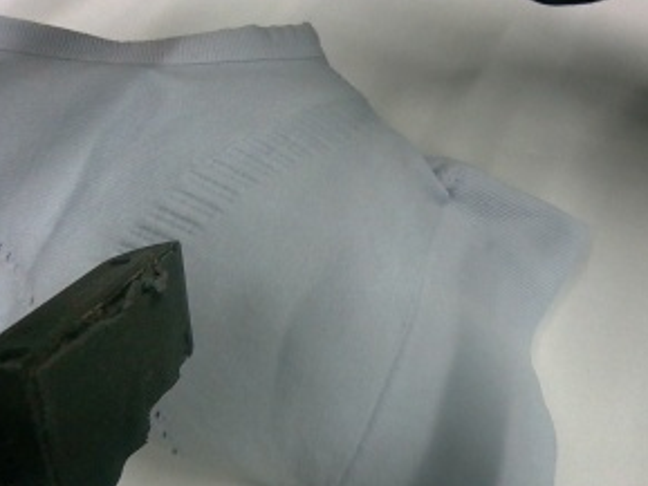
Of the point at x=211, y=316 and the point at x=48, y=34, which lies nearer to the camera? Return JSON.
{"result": "point at x=211, y=316"}
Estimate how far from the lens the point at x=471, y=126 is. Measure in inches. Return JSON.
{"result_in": 9.3}
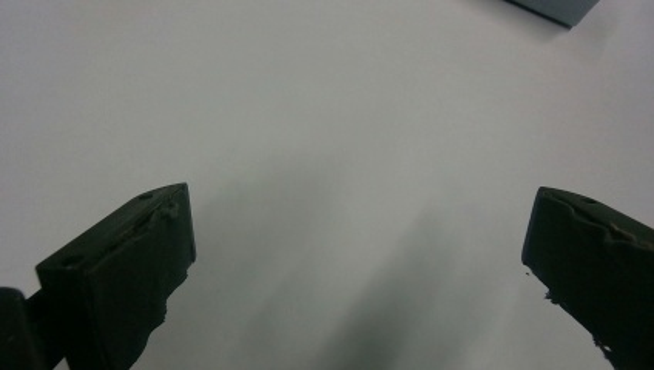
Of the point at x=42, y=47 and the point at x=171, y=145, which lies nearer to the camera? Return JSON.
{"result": "point at x=171, y=145"}
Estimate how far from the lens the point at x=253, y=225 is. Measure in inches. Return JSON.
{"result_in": 5.8}
